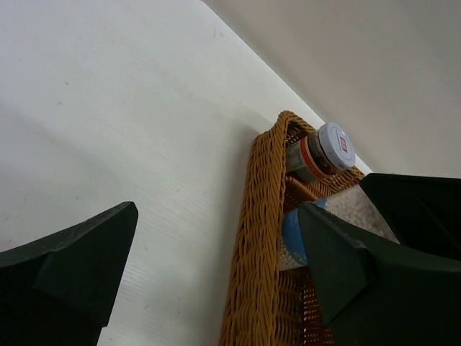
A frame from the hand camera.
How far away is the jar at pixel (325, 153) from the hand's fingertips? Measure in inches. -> 8.6
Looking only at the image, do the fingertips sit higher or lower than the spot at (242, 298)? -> higher
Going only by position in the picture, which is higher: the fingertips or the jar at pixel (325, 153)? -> the jar at pixel (325, 153)
